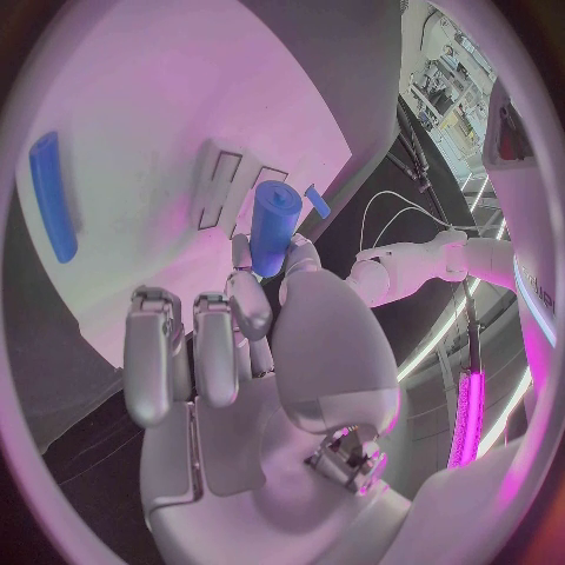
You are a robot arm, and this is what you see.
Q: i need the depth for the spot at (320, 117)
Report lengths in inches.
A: 4.9in.
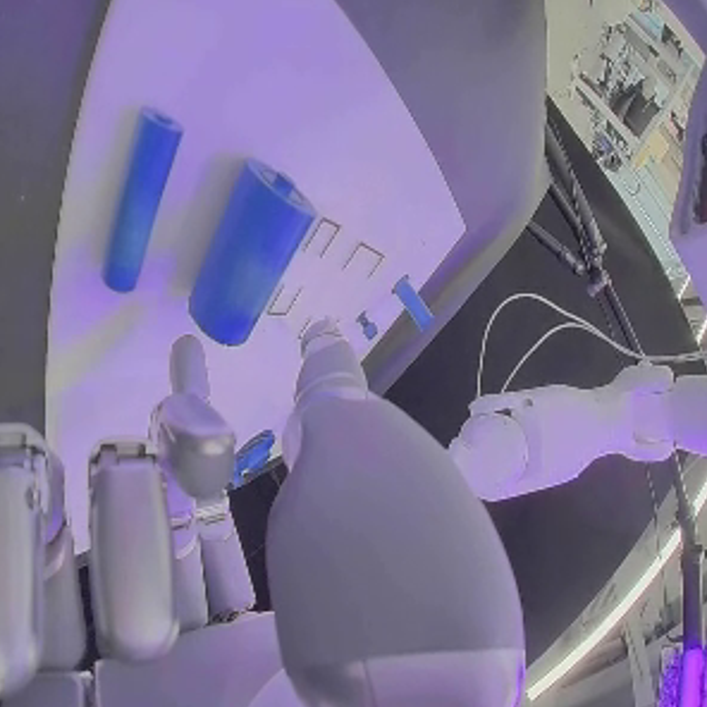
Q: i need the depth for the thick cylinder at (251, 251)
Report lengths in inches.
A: 4.7in.
